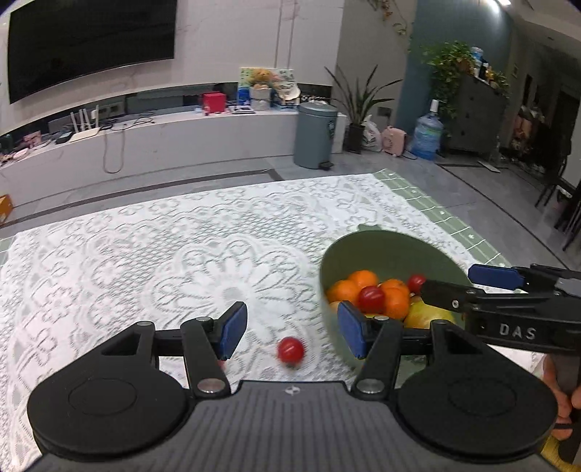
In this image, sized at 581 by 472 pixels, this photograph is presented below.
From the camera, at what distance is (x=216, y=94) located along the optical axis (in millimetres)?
1526

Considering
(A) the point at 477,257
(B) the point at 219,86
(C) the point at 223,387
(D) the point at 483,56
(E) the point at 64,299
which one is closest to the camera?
(C) the point at 223,387

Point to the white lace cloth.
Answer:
(163, 261)

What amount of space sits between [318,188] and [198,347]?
1.771ft

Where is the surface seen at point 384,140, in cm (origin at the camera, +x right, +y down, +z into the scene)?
(79.6, -87.8, 211.6)

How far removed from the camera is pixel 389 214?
1.773 feet

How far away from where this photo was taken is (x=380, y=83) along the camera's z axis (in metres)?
1.98

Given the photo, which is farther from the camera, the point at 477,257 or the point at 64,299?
the point at 477,257

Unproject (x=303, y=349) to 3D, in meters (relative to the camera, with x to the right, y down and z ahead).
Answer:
(0.012, 0.111, 0.266)

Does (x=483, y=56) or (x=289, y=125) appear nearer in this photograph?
(x=289, y=125)

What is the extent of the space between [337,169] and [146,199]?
120.6 centimetres

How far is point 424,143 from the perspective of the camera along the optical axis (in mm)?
2167

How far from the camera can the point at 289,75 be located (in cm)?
166.6

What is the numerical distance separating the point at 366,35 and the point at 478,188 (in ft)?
5.24

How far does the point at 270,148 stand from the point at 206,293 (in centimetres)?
157.1

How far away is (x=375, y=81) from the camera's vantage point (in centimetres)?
194.6

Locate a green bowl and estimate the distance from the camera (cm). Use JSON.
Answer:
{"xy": [392, 250], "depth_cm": 34.7}

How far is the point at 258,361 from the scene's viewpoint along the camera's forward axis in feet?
0.89

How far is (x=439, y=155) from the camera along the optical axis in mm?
2414
